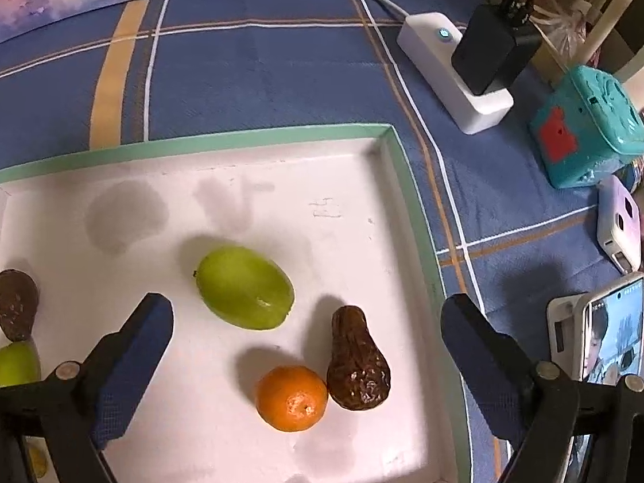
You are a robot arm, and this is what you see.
Seen from the wrist camera, is moving the dark wrinkled fruit seen at (358,379) toward the green fruit seen at (240,286) a move to the right or to the left? left
Taking the dark wrinkled fruit seen at (358,379) as the starting point, is the green fruit seen at (240,286) up or down in the frame? up
Hey, can you tell me if the green fruit seen at (240,286) is wider than 9 centimetres? Reply YES or NO. NO
